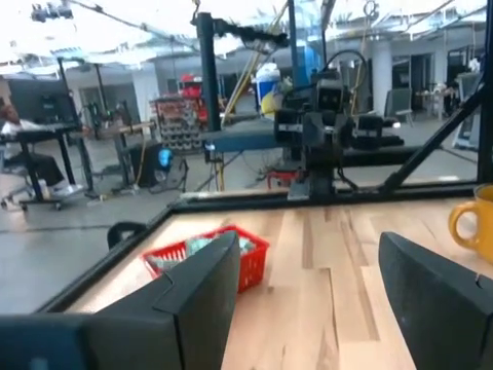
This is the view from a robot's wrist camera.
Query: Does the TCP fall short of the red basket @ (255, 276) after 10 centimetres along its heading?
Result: Yes.
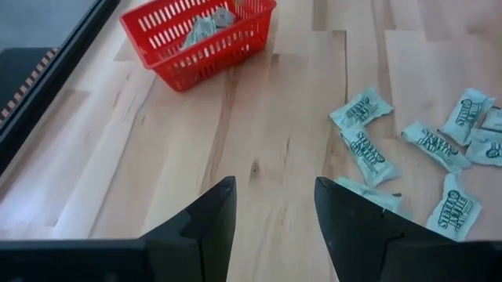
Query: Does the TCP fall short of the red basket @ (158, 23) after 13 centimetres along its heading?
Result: Yes.
